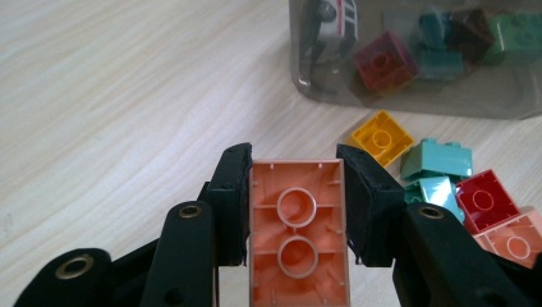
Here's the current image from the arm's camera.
- Where along the depth axis is point [404, 132], counting from the camera?
- 190mm
- Could you estimate how far the salmon two-by-one brick seen at [297, 233] is from the camera?
- 87mm
- What's the depth of point [334, 200] in this frame?
- 90mm
- Using depth, how far is point [396, 106] from the salmon two-by-one brick seen at [297, 233]?
- 166mm
- At what distance from the camera does point [170, 70] appear?
- 235mm
